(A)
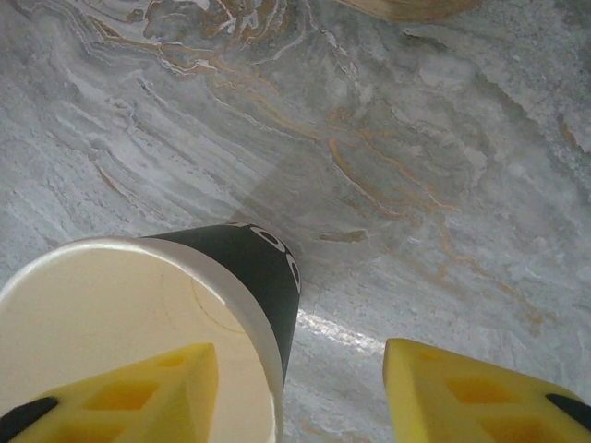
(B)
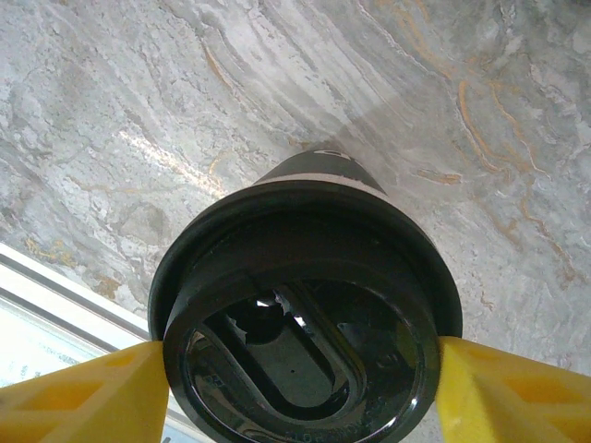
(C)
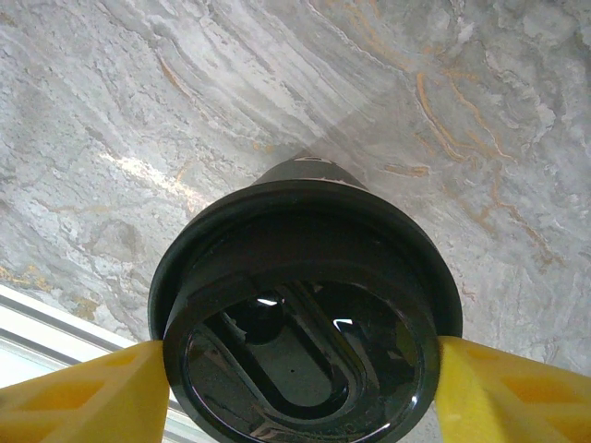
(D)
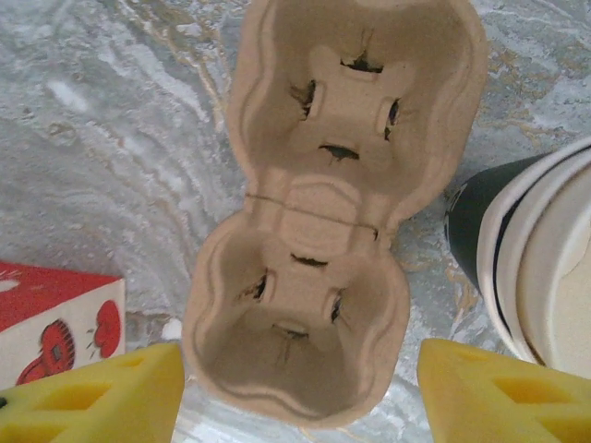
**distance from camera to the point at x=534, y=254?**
93 mm.

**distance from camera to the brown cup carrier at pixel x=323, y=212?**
162 mm.

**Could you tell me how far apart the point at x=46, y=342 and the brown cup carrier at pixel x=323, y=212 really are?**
165 mm.

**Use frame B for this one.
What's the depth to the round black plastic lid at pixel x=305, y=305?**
83 mm.

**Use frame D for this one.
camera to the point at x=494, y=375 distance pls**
71 mm.

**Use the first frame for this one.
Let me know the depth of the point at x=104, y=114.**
201 mm.

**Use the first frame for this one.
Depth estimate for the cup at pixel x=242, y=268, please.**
112 mm.

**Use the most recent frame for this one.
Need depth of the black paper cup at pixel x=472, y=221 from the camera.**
150 mm.

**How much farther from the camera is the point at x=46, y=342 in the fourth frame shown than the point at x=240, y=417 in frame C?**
92 mm.

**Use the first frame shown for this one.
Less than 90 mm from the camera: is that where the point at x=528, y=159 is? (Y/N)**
N.

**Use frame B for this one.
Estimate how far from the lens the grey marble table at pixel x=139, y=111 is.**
205 mm.

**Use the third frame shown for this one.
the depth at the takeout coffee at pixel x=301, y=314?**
90 mm.

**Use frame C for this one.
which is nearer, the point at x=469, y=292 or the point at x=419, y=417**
The point at x=419, y=417.

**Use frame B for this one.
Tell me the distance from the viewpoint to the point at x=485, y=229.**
210 mm.

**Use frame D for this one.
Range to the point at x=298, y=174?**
166 mm.

